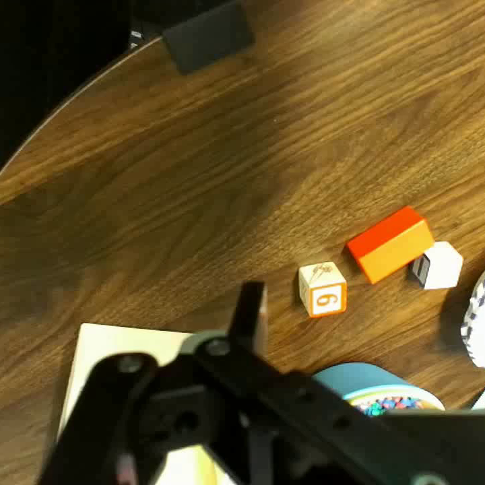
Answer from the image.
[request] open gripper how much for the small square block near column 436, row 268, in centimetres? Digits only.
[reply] 4.1
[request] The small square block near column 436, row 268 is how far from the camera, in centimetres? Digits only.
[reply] 40.8
